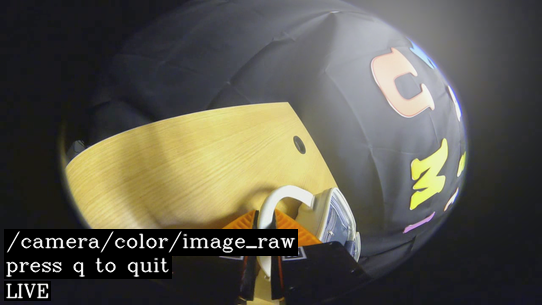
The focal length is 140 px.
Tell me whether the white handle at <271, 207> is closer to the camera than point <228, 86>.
yes
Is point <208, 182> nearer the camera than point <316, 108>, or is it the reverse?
point <208, 182>
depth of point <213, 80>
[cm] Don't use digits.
thirty-four centimetres
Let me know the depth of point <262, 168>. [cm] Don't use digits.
eighteen centimetres
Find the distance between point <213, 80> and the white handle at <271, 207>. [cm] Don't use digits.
forty-three centimetres
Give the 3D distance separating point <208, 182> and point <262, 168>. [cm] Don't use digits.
eight centimetres
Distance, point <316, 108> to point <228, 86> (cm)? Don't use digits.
thirty-one centimetres
